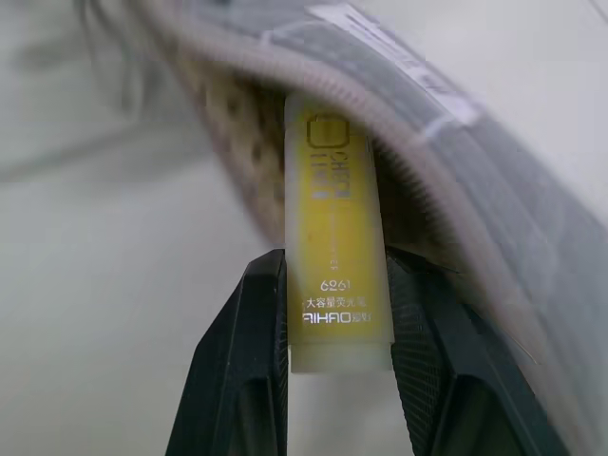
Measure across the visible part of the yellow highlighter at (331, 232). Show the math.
Physical span ≈ 2.3 cm
Opposite edges: (285, 235), (381, 229)
Span in the image = √((381 - 285)² + (235 - 229)²) = 96 px
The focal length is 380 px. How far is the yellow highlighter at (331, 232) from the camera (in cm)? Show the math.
Depth = focal length · physical span / span in the image = 380 · 2.3 / 96 = 9.1 cm
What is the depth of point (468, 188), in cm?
7.3
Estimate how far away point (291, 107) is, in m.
0.096
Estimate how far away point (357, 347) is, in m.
0.078
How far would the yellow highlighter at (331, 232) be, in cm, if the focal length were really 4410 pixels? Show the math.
Depth = focal length · physical span / span in the image = 4410 · 2.3 / 96 = 105.7 cm
